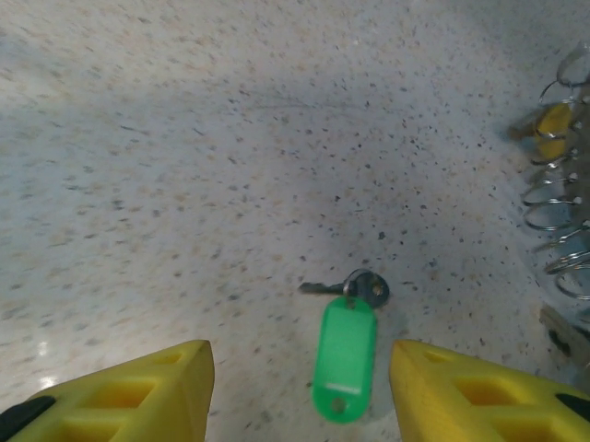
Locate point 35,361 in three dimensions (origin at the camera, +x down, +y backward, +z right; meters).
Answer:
(0.051, -0.133, -0.097)

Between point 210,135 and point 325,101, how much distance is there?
6.7cm

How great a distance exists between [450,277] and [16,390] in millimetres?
181

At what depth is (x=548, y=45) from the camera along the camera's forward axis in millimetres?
246

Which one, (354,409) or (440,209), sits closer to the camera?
(354,409)

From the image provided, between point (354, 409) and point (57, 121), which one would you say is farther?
point (57, 121)

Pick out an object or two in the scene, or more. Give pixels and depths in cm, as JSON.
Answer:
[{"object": "green plastic tag", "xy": [343, 357], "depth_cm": 14.3}]

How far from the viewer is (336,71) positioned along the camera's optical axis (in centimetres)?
21.2

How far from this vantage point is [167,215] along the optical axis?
0.163 metres

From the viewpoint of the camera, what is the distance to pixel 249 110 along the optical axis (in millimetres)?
192

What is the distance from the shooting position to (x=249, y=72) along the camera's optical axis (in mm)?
203

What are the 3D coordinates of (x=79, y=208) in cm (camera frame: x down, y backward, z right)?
(-0.7, -15.9, -9.6)

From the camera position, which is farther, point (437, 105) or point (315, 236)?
point (437, 105)

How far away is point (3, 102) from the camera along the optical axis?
0.576 ft

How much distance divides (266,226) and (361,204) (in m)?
0.048

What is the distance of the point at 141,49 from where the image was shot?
0.200m

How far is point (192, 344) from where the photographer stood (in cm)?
8.7

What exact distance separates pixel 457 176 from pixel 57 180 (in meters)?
0.197
